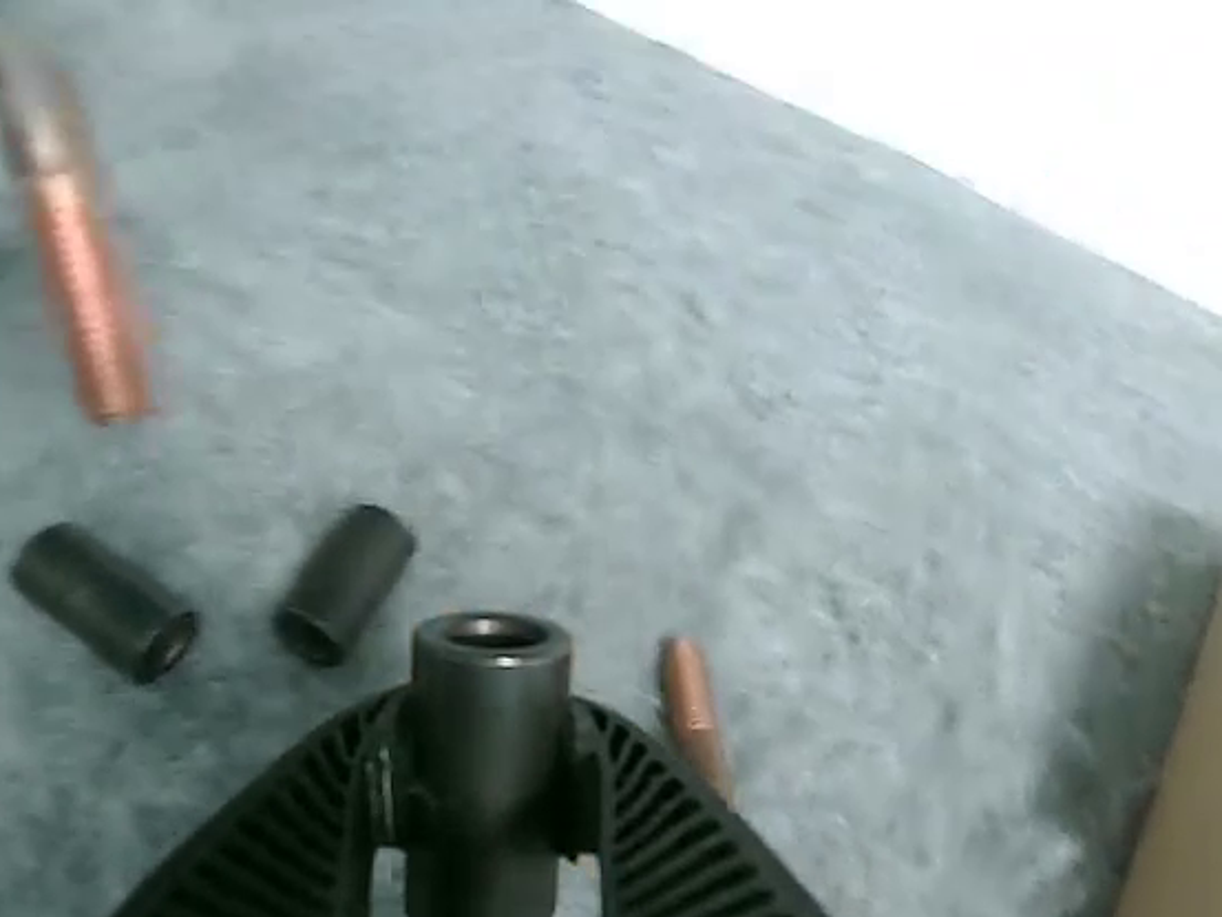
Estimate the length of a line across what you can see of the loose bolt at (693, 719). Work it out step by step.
True size ≈ 1.2 cm
Edges: (663, 726), (717, 714)
Size in the image = √((717 - 663)² + (726 - 714)²) = 55 px
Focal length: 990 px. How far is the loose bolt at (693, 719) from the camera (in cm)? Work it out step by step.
Depth = focal length × true size / size in the image = 990 × 1.2 / 55 = 21.6 cm
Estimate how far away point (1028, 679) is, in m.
0.250
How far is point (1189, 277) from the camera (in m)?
0.396
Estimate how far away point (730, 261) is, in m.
0.336
